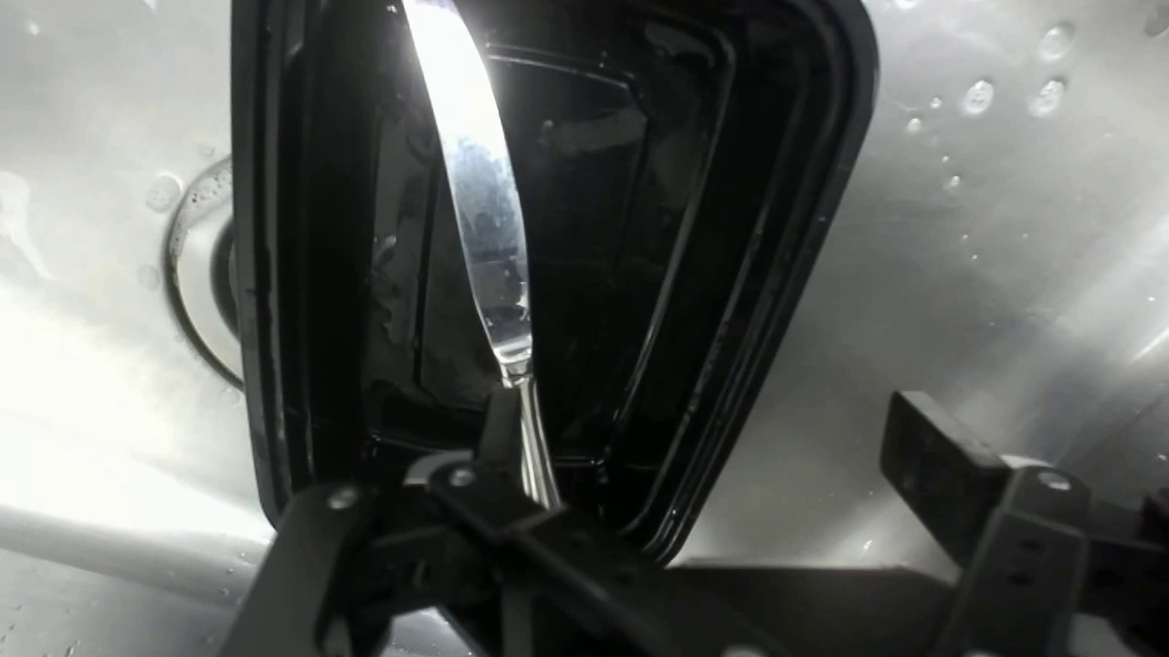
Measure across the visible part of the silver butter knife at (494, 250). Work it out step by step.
Physical size ≈ 1.9 cm
Edge pixels: (464, 258), (525, 243)
Size in the image = √((525 - 464)² + (258 - 243)²) = 63 px
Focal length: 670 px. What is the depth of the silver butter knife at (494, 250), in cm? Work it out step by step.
Distance from the camera = focal length × physical size / size in the image = 670 × 1.9 / 63 = 20.2 cm
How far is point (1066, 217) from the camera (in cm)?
23.8
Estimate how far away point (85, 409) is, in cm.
25.5
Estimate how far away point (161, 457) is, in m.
0.27
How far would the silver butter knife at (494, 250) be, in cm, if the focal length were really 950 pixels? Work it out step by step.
Distance from the camera = focal length × physical size / size in the image = 950 × 1.9 / 63 = 28.7 cm
